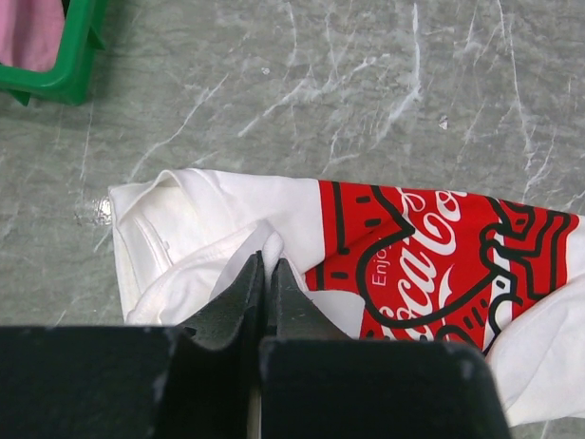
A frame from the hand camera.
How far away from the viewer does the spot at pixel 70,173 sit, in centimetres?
~29.2 centimetres.
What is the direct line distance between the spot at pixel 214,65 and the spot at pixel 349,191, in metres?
~0.163 metres.
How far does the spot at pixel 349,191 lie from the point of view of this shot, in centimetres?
~31.1 centimetres.
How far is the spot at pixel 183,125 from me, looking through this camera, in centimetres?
~31.4 centimetres.
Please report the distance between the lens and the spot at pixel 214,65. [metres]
~0.326 metres.
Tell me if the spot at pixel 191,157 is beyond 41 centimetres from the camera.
No.
